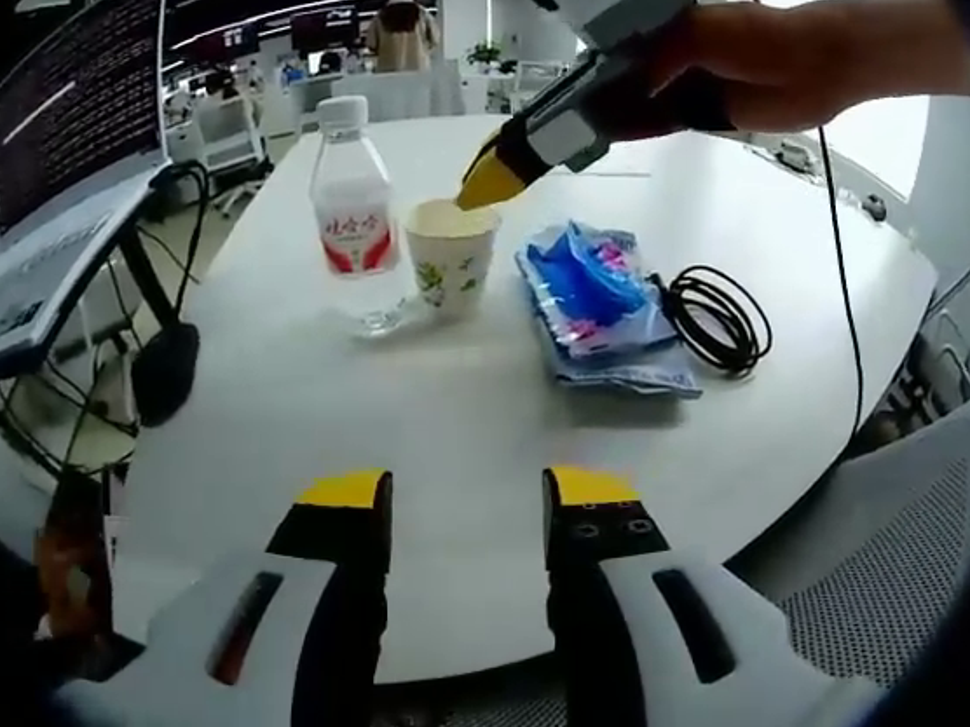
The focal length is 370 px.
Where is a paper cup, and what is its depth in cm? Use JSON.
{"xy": [450, 239], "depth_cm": 24.4}
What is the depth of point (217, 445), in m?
0.20
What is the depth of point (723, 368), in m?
0.24
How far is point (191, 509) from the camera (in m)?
0.16
